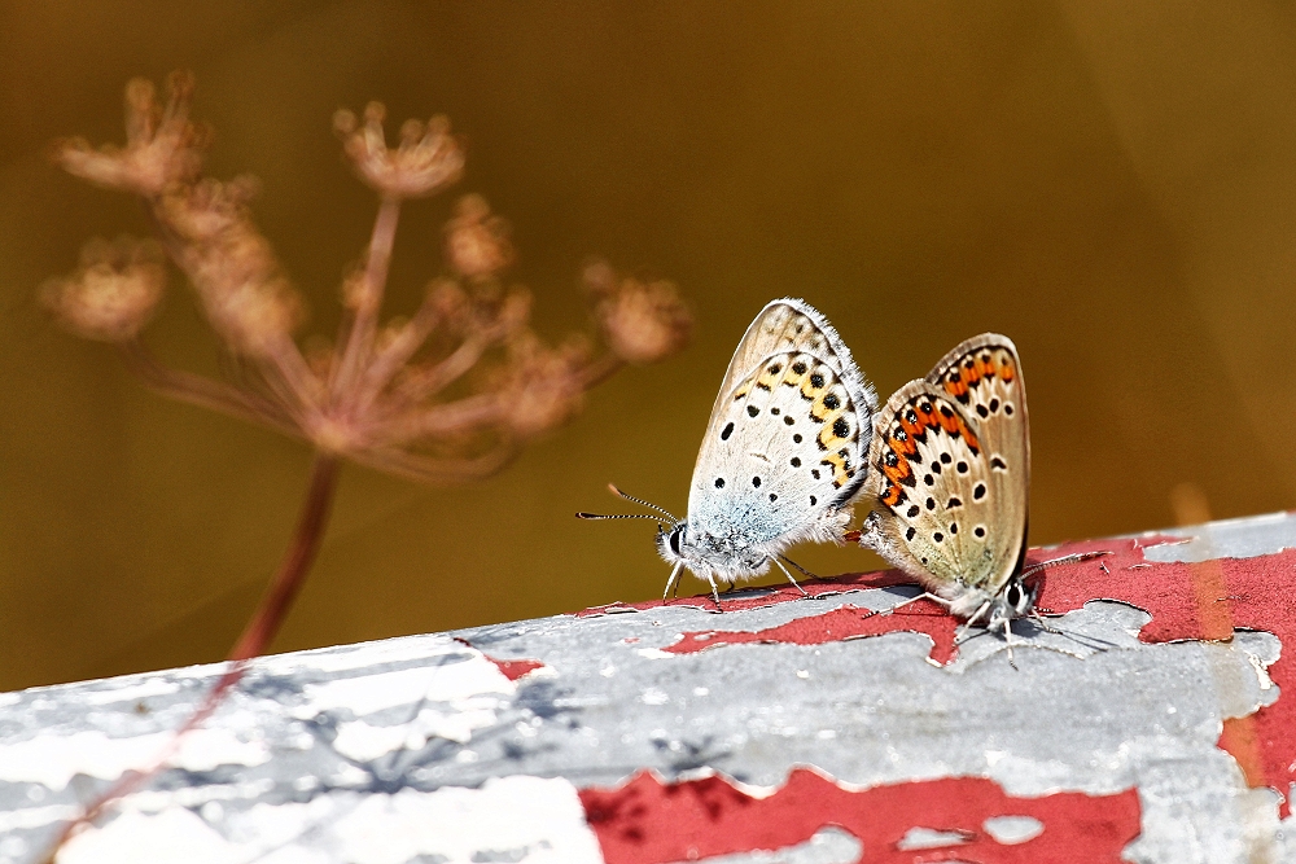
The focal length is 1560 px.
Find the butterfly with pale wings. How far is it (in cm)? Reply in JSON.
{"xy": [958, 486], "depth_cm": 9.5}
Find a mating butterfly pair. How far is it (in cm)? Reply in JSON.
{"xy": [866, 455], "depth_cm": 10.1}
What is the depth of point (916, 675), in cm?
7.0
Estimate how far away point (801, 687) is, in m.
0.069
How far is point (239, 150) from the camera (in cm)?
13.5
